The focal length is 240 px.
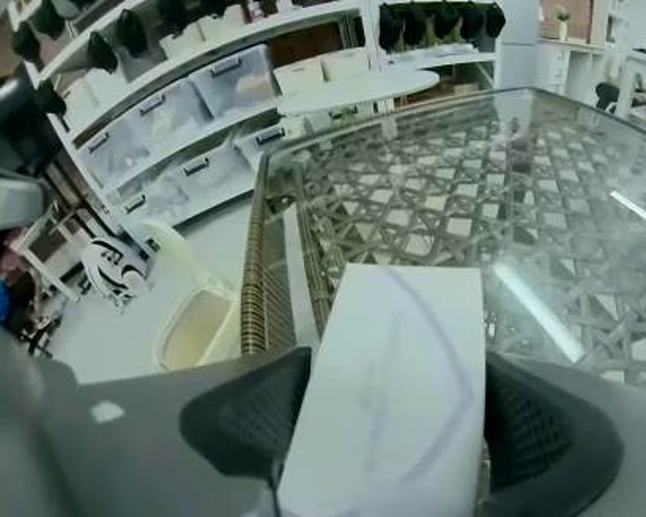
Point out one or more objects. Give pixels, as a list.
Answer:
- box (393, 386)

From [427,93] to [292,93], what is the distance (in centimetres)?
112.1

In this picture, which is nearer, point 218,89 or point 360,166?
point 360,166

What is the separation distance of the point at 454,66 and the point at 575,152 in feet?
7.171

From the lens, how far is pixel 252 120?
1487 mm

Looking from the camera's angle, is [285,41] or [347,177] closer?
[347,177]

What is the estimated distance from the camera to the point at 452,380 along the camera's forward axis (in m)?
0.066

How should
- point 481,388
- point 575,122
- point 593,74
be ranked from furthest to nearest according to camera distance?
point 593,74
point 575,122
point 481,388

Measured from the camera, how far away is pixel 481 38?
104.6 centimetres

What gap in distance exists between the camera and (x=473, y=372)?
0.210ft

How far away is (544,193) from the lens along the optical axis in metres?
0.164

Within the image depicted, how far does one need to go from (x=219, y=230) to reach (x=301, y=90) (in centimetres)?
105.6

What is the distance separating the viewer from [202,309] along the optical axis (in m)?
0.644

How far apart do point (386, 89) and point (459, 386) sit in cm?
65.5

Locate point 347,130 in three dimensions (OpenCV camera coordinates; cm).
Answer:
(3.5, -23.3, 39.8)

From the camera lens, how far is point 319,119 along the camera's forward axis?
129.2 cm

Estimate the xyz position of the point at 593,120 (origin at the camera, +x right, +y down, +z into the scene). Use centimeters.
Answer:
(44.3, -23.8, 19.3)

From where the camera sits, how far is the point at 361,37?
140.2 centimetres
